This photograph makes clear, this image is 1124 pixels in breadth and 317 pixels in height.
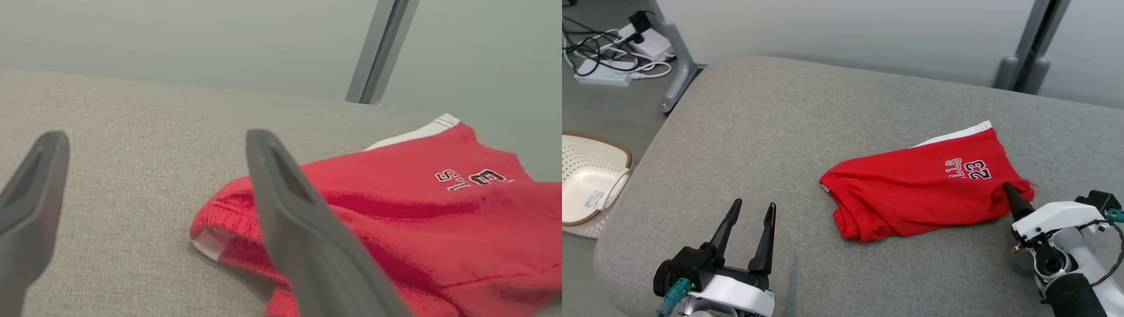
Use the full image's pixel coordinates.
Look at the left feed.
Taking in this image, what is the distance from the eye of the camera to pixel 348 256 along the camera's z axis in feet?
0.254

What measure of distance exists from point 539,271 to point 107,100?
33.4 centimetres

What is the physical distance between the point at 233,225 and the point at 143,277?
0.184ft

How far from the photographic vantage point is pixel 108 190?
28.5cm

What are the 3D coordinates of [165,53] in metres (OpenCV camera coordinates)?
(-0.190, -0.175, 0.720)

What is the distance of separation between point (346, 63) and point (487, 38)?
0.788ft

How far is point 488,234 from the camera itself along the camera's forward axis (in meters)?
0.290

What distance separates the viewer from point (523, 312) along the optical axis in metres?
0.273

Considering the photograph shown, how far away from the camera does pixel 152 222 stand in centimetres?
27.1

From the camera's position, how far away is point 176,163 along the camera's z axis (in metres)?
0.328

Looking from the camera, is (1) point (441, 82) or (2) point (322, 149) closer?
(2) point (322, 149)

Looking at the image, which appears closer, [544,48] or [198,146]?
[198,146]

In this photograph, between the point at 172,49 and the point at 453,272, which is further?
the point at 172,49

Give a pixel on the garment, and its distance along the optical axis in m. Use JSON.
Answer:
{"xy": [430, 218], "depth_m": 0.299}

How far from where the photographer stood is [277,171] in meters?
0.093

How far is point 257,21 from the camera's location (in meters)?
0.733

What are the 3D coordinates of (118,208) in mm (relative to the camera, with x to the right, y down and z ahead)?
(-101, 33, 273)

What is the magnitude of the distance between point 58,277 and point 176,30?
559 millimetres
